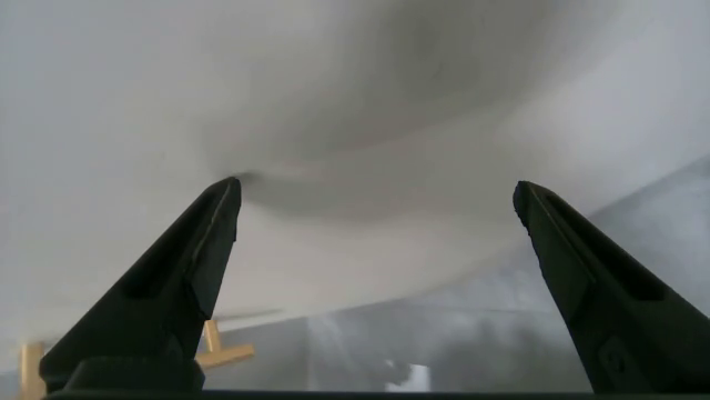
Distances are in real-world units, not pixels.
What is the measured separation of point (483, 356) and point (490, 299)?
0.105 metres

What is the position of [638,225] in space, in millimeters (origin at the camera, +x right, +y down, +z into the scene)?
(432, 40, 554)

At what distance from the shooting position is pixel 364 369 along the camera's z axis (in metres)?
0.842

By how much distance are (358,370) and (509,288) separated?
1.333 feet

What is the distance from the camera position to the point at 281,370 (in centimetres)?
87.3

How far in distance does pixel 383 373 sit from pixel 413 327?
0.439 ft

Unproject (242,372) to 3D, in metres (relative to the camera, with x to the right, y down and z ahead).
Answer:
(-0.243, 0.379, 0.793)

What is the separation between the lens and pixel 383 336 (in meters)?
0.820

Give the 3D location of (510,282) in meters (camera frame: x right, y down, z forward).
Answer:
(0.284, 0.153, 0.662)

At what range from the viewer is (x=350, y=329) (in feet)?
2.886

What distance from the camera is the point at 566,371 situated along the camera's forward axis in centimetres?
58.9

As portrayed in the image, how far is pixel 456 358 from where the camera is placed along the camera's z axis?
70.8cm

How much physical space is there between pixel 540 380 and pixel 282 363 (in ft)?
1.844

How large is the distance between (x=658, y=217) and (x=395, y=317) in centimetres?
50.4

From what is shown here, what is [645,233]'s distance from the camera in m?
0.548

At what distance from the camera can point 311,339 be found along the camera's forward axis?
94.8 cm

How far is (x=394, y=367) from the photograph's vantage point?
0.792 m

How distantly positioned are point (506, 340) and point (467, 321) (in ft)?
0.250
